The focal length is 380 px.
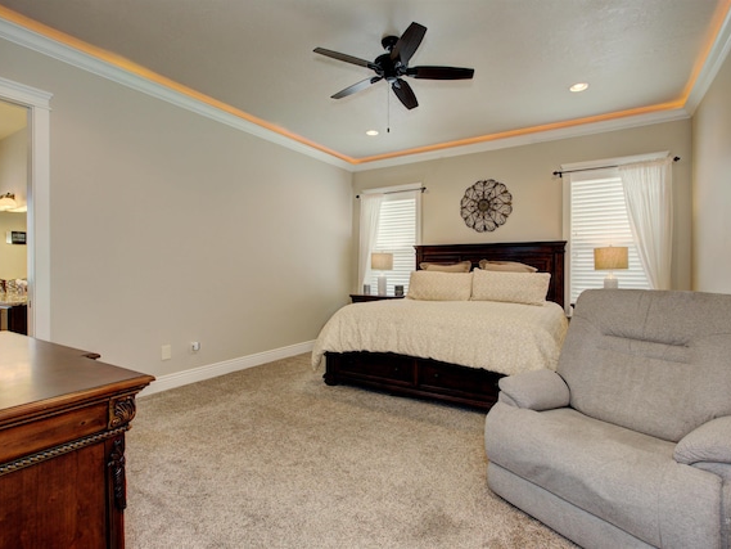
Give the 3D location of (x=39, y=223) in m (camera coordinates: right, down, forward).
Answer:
(-2.36, -0.37, 2.83)

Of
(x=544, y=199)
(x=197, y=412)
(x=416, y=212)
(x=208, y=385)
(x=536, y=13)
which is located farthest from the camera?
(x=416, y=212)

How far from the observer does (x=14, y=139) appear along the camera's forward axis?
4.73 metres

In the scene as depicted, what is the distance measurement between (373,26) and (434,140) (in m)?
2.53

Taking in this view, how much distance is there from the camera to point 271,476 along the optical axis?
2137 mm

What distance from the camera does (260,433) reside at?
267cm

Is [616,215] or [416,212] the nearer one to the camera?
[616,215]

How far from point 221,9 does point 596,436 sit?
3.19 m

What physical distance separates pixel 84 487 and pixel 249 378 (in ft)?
9.91

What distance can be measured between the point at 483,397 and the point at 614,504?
166cm

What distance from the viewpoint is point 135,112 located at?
3.40 m

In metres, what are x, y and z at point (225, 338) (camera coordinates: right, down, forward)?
(-1.51, 0.70, 4.18)

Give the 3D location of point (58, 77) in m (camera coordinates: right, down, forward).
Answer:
(-2.31, -1.48, 2.94)

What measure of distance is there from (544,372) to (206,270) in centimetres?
329

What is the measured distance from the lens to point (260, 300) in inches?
181

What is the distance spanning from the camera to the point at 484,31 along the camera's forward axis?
105 inches

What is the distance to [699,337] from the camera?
1718 millimetres

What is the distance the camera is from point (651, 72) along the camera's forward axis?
3.19 metres

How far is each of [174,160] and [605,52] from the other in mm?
3815

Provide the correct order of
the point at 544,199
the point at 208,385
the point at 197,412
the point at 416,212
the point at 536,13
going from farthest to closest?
the point at 416,212
the point at 544,199
the point at 208,385
the point at 197,412
the point at 536,13

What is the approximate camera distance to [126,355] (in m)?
3.34

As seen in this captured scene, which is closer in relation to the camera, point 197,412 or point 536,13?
point 536,13
